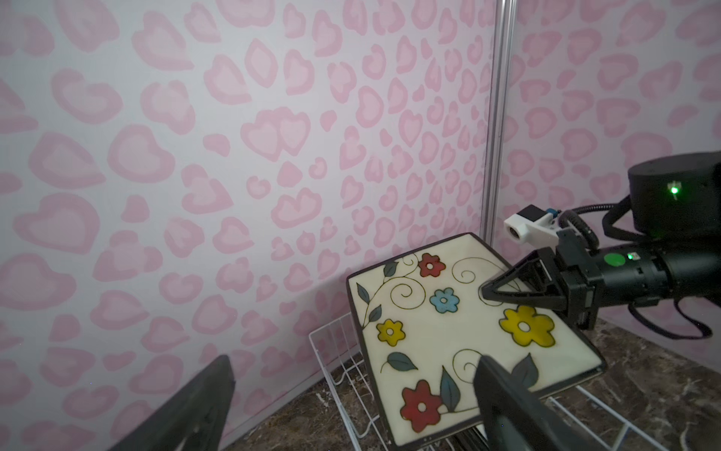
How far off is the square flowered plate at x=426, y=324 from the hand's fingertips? around 9.0 inches
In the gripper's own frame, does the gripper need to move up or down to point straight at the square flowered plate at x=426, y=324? down
